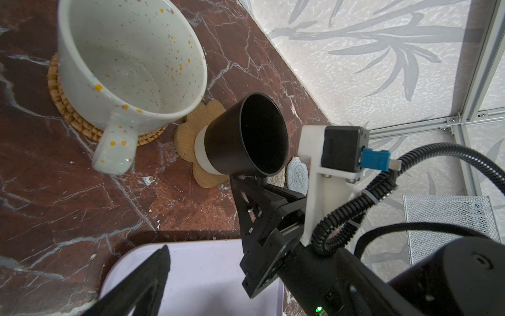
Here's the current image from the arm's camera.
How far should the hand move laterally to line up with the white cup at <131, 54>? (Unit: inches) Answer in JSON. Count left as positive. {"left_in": 4.9}
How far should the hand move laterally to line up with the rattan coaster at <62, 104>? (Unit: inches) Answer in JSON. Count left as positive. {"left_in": 6.5}
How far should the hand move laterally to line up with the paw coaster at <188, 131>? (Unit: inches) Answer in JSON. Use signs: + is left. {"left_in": 3.3}
